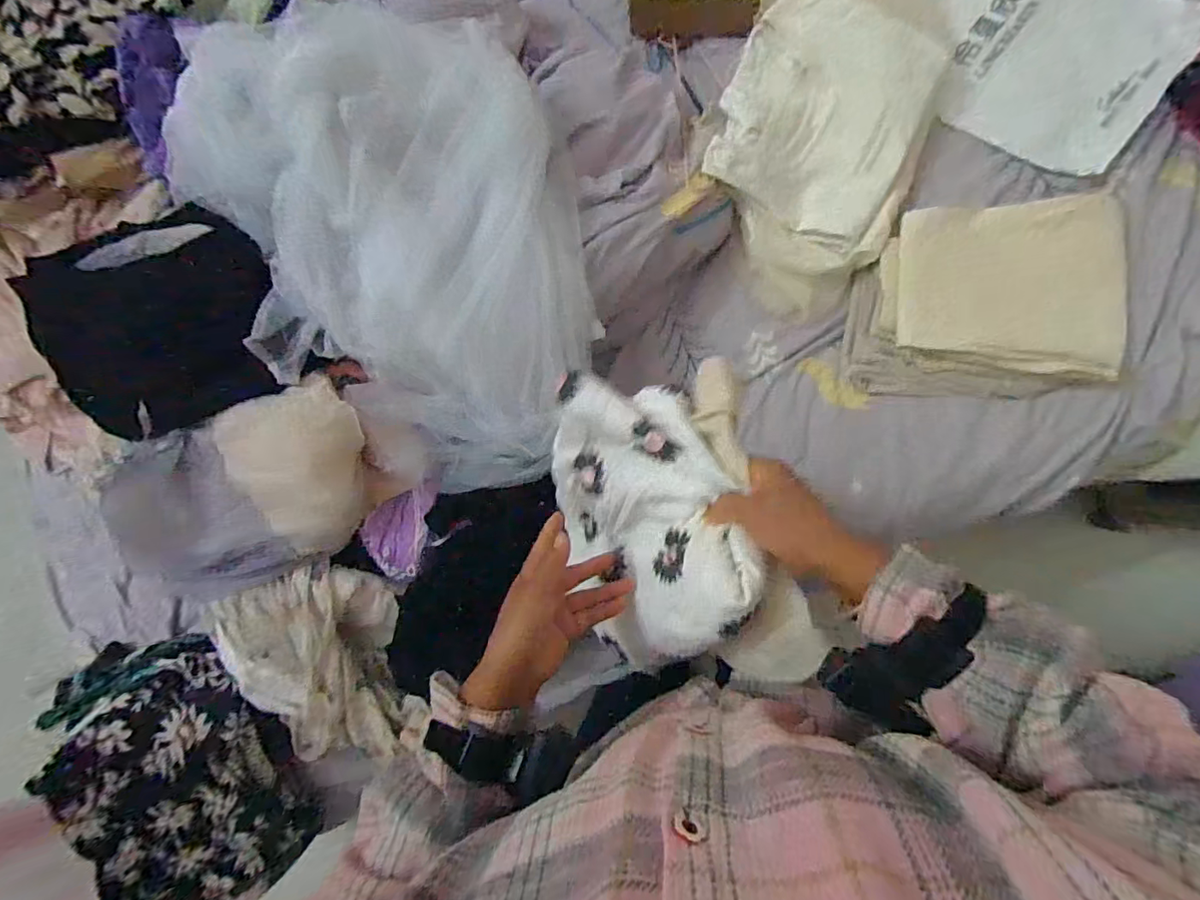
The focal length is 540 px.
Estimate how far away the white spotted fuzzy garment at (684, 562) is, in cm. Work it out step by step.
Edge pixels: (568, 374), (809, 677)
Real span ≈ 37.4 cm
Apparent span = √((809 - 568)² + (677 - 374)²) = 387 px
Distance from the camera = focal length × real span / apparent span = 540 × 37.4 / 387 = 52.2 cm
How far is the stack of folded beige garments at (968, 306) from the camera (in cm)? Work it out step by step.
Edge pixels: (849, 294), (1128, 294)
Real span ≈ 37.8 cm
Apparent span = 1128 - 849 = 279 px
Distance from the camera = focal length × real span / apparent span = 540 × 37.8 / 279 = 73.2 cm
